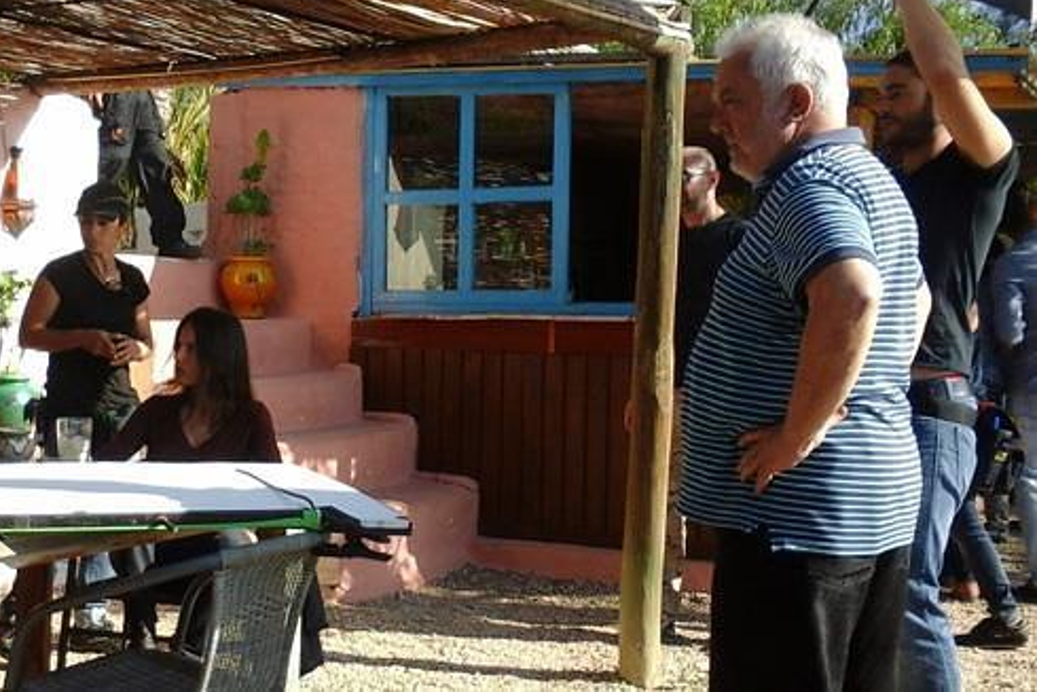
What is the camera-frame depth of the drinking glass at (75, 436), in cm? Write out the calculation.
Edge pixels: (73, 417), (73, 461)
True size parallel to the image plane ≈ 12.4 cm
Size in the image = 461 − 417 = 44 px
Focal length ≈ 1450 px
Distance = focal length × true size ÷ size in the image = 1450 × 12.4 ÷ 44 = 408.6 cm
